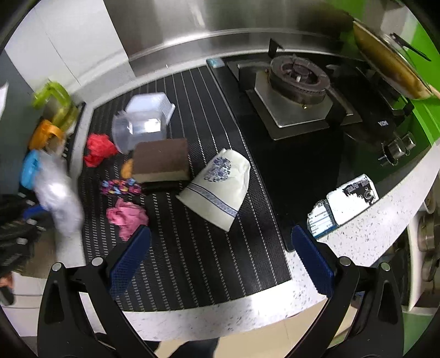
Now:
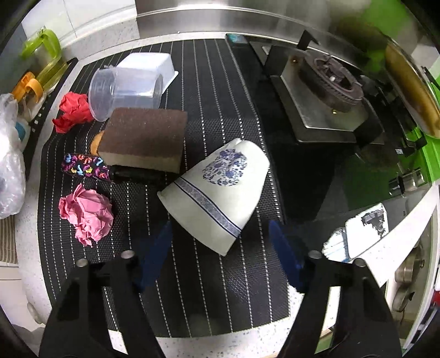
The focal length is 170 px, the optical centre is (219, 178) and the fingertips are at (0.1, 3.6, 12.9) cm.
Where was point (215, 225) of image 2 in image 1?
[219, 210]
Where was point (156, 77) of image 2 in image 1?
[160, 115]
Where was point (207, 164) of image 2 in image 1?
[206, 170]
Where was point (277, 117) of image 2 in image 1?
[255, 125]
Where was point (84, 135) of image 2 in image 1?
[112, 165]
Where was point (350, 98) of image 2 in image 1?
[315, 91]
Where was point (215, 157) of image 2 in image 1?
[211, 164]
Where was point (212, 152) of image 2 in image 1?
[209, 162]
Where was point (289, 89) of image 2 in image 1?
[262, 99]
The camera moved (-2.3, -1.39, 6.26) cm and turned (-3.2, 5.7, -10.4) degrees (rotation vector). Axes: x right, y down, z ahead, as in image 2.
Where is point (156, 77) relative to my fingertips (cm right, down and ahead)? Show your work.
Same point in image 1: (160, 115)
Lens distortion: too large to triangulate
Estimated depth: about 13.6 cm
Right of the camera: about -6.2 cm
Down from the camera: about -9.8 cm
From the fingertips = (right, down, depth) - fingertips = (-6.2, -9.8, 13.6) - (0.1, 3.6, 12.9) = (-6.3, -13.4, 0.7) cm
Between the fingers? no
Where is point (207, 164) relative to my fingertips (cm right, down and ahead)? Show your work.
Same point in image 1: (206, 170)
Lens distortion: small
Corrected for the turn = (206, 170) rotated by (3.2, -5.7, 10.4) degrees = (191, 157)
Parallax in x = 191 - 207 = -16 px
Pixels from centre = 191 - 219 = -28 px
Depth = (focal length * move right - pixels from centre * move ahead) / parallax = (170 * (-2.3) - (-28) * 6.26) / (-16) = (-391 - (-175.28)) / (-16) = -215.72 / (-16) = 13.5 cm
Right of the camera = (x - centre x) * depth / focal length = (207 - 219) * 13.5 / 170 = -1.0 cm
Down from the camera = (y - centre y) * depth / focal length = (164 - 178) * 13.5 / 170 = -1.1 cm
From the fingertips = (right, down, depth) - fingertips = (-1.0, -1.1, 13.5) - (0.1, 3.6, 12.9) = (-1.1, -4.7, 0.6) cm
Between the fingers? no
